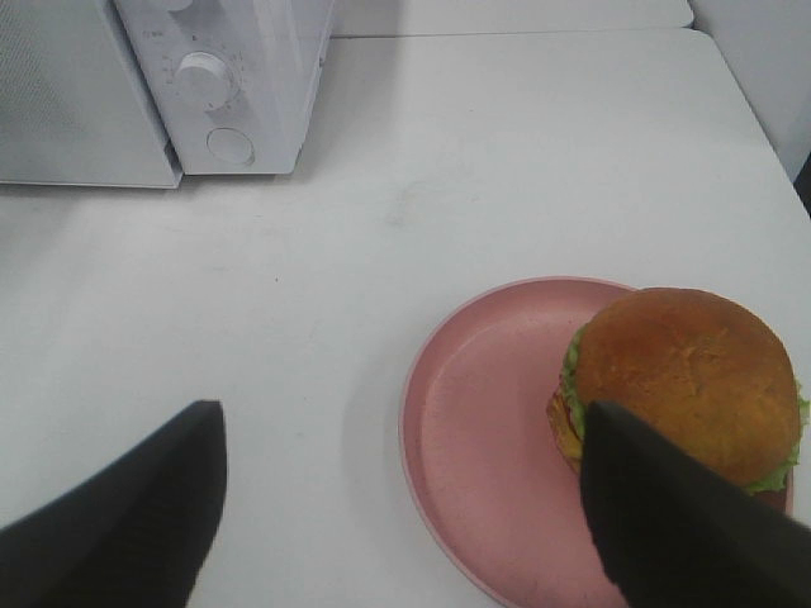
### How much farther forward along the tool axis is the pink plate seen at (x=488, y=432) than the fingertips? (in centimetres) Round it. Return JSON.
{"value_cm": 21}

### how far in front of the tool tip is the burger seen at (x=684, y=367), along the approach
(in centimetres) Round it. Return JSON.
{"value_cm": 14}

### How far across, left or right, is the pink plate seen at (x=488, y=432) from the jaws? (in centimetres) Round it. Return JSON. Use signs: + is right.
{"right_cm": 5}

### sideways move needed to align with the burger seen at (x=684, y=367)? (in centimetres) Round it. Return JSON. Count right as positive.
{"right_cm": 13}

